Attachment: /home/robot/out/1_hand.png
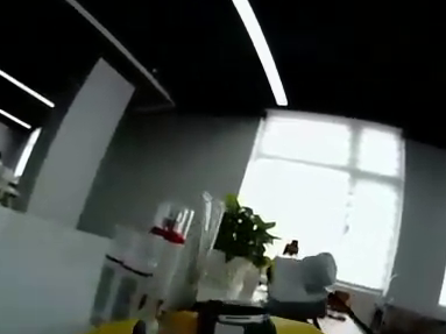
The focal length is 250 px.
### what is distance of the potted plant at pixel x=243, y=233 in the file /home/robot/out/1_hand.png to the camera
3.2 feet

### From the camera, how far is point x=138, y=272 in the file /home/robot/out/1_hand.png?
0.7 feet

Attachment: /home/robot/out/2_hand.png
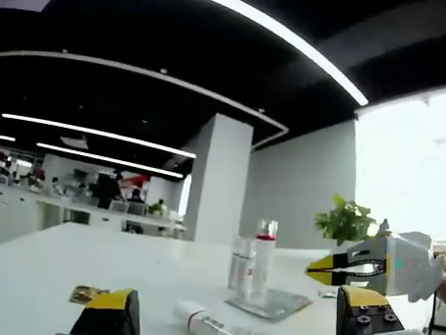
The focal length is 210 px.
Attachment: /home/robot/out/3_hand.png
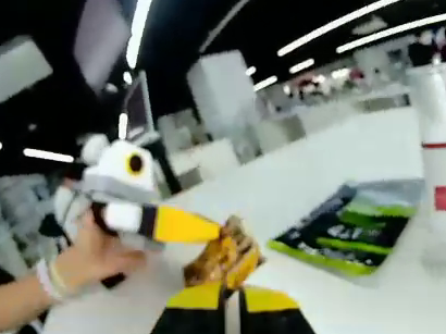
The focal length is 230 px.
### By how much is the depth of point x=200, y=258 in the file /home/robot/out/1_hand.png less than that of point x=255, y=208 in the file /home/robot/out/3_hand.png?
0.2 feet

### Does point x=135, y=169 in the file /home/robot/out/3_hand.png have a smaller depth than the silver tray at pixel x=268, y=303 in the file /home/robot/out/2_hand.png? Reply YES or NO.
YES

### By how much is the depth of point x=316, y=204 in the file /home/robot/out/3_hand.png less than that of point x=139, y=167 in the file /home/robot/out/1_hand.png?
10.2 feet

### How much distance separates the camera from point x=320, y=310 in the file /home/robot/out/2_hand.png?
1.0 feet

